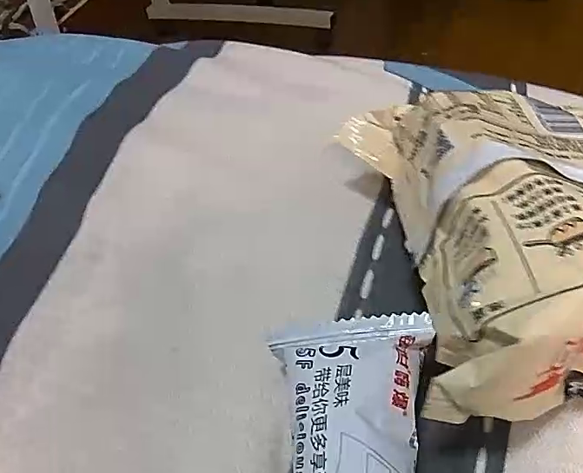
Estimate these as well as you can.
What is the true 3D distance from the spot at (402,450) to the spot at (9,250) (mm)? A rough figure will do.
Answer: Around 210mm.
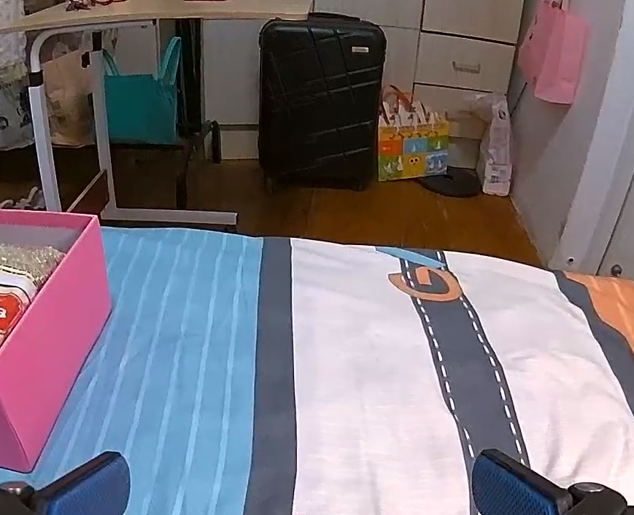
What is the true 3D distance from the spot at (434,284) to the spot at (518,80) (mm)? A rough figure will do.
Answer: Around 1409mm.
